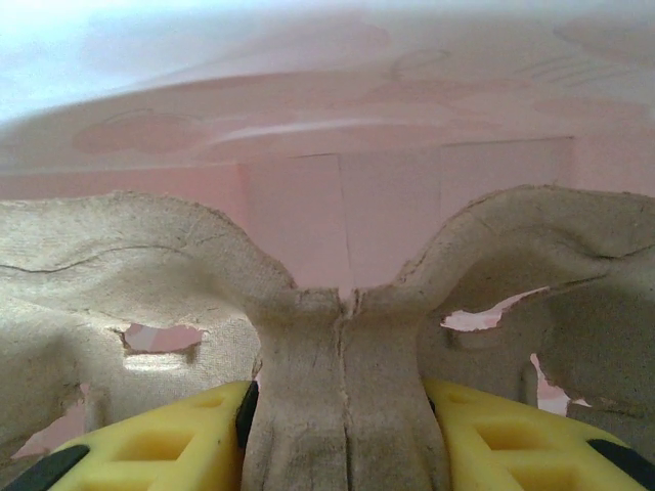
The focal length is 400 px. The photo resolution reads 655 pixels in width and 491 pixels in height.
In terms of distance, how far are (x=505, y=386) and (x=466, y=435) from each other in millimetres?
42

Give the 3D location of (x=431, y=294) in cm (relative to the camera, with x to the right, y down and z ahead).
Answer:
(1.8, 0.9, 7.1)

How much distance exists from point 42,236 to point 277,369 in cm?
5.1

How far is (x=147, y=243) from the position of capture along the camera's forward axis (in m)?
0.075

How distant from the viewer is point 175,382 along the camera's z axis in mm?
102

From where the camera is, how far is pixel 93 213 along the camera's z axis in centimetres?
7.2

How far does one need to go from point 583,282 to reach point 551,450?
1.79 inches

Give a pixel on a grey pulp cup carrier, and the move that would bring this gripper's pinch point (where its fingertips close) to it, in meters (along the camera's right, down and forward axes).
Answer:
[123, 256], offset (-0.042, -0.033, -0.015)

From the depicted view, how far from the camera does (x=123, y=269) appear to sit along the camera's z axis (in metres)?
0.081

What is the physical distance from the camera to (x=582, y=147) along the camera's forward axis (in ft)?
0.761

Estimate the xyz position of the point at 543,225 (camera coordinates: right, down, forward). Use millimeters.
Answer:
(42, -4, 78)

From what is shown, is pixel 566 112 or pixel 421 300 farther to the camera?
pixel 566 112

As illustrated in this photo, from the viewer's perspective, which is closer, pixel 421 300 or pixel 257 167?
pixel 421 300

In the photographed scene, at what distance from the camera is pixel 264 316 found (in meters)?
0.071

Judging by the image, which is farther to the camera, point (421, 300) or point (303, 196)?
point (303, 196)

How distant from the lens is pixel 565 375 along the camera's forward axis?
0.108 m

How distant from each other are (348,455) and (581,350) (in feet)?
0.245

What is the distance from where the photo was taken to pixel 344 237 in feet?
0.892
